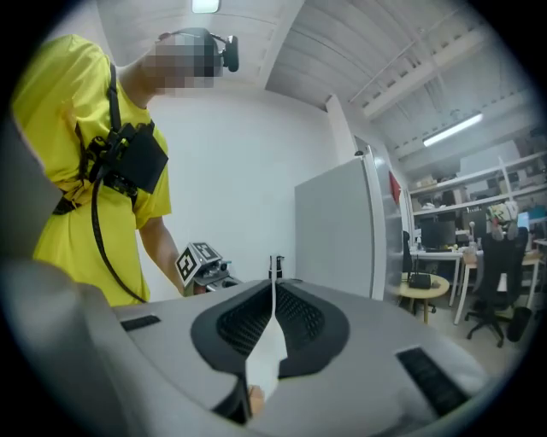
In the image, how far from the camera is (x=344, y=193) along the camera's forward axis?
555mm

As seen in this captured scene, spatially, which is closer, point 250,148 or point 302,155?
point 250,148

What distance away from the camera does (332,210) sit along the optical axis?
2.003 feet

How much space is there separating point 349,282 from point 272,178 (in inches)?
33.20

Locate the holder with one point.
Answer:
[267, 348]

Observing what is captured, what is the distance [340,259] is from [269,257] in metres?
0.483

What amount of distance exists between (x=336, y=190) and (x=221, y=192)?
0.710 metres

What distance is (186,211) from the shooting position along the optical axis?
739mm

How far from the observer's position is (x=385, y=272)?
357 mm

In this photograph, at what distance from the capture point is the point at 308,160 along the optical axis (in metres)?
1.138

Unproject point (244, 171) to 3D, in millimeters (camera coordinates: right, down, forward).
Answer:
(-221, -335, 914)

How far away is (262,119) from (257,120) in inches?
2.16

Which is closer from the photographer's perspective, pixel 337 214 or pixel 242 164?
pixel 337 214

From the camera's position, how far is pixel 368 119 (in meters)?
1.410

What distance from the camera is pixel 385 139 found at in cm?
189.3

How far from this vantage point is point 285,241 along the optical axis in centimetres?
93.2

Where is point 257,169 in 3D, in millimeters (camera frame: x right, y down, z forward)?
(-130, -359, 949)

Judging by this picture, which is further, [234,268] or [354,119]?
[354,119]
